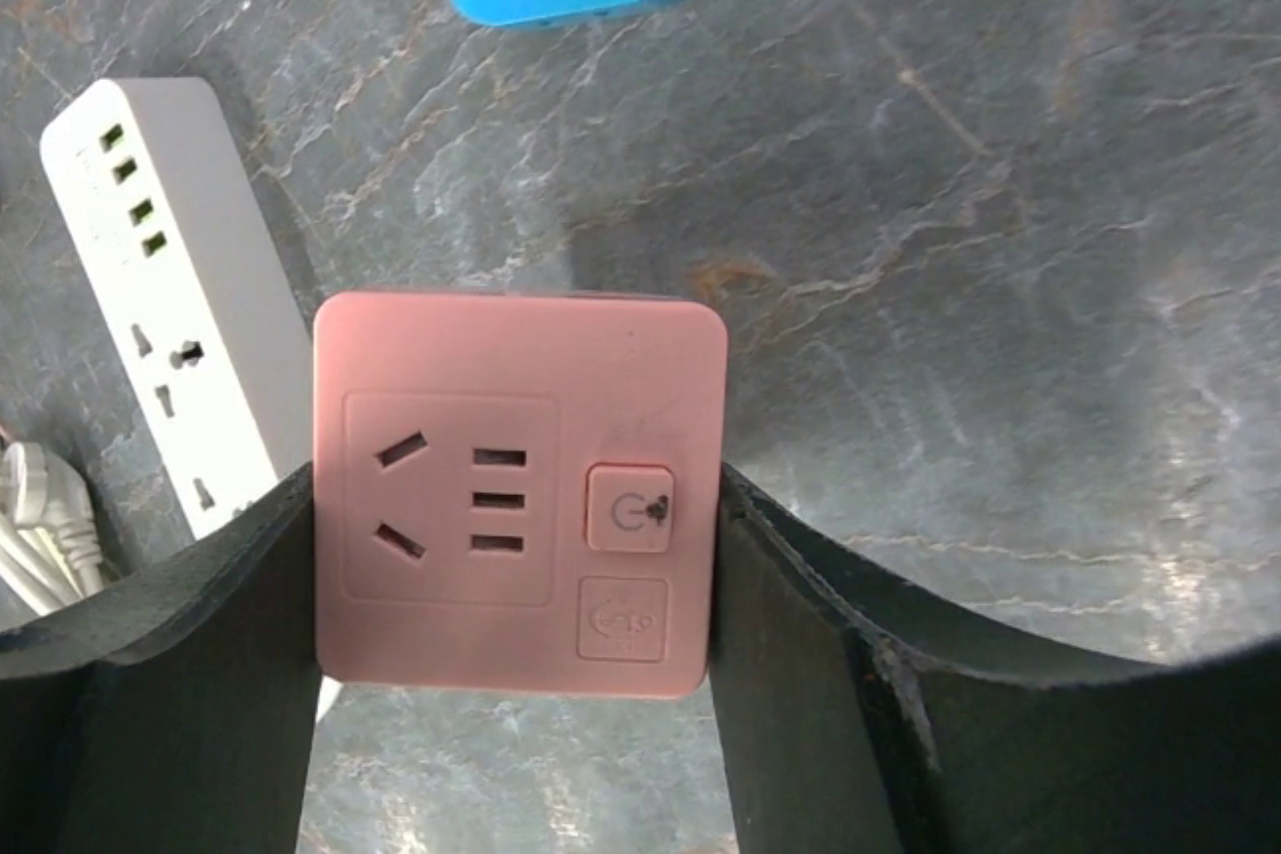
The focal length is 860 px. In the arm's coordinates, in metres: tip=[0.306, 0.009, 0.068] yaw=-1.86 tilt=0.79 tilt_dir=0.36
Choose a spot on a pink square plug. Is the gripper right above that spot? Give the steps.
Pink square plug: at (519, 416)
Going straight down, the gripper lands at: (516, 476)
Gap right in the picture ≈ 0.013 m
Gap up in the picture ≈ 0.020 m
Picture right, in the arm's axes = (cos(yaw), sin(yaw)) = (cos(-1.86), sin(-1.86)) = (-0.285, -0.958)
Picture up, in the arm's axes = (-sin(yaw), cos(yaw)) = (0.958, -0.285)
Move = gap right · picture right + gap up · picture up = 0.013 · (-0.285, -0.958) + 0.020 · (0.958, -0.285) = (0.015, -0.018) m
Target = tip + move = (0.306, 0.009) + (0.015, -0.018) = (0.321, -0.009) m
Length of the move = √(0.015² + (-0.018)²) = 0.023 m
Lined up (within 0.02 m)? 0.023 ≥ 0.02, so no
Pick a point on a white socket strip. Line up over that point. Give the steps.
White socket strip: at (185, 277)
Going straight down, the gripper lands at: (516, 476)
Gap right in the picture ≈ -0.128 m
Gap up in the picture ≈ 0.019 m
Picture right, in the arm's axes = (cos(yaw), sin(yaw)) = (cos(-1.86), sin(-1.86)) = (-0.285, -0.958)
Picture up, in the arm's axes = (-sin(yaw), cos(yaw)) = (0.958, -0.285)
Move = gap right · picture right + gap up · picture up = -0.128 · (-0.285, -0.958) + 0.019 · (0.958, -0.285) = (0.055, 0.117) m
Target = tip + move = (0.306, 0.009) + (0.055, 0.117) = (0.361, 0.126) m
Length of the move = √(0.055² + 0.117²) = 0.129 m
Lined up before moving (within 0.02 m)? 0.129 ≥ 0.02, so no
